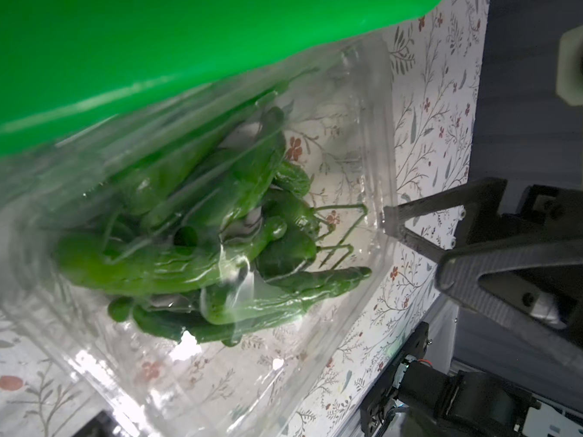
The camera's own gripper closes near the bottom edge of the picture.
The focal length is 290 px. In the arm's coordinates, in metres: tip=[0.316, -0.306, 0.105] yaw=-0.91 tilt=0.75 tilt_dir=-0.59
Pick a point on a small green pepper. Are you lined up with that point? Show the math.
Small green pepper: pixel (114, 267)
Going straight down, the gripper lands at: (173, 347)
Gap right in the picture ~ -0.023 m
Gap up in the picture ~ 0.042 m
Picture right, in the arm's axes = (cos(yaw), sin(yaw)) = (cos(-0.91), sin(-0.91)) = (0.614, -0.790)
Picture up, in the arm's axes = (-sin(yaw), cos(yaw)) = (0.790, 0.614)
Move = gap right * picture right + gap up * picture up = -0.023 * (0.614, -0.790) + 0.042 * (0.790, 0.614) = (0.019, 0.044) m
Goal = tip + move = (0.316, -0.306) + (0.019, 0.044) = (0.335, -0.262) m
Distance to move = sqrt(0.019**2 + 0.044**2) = 0.048 m
Lined up (within 0.02 m)? 0.048 >= 0.02, so no
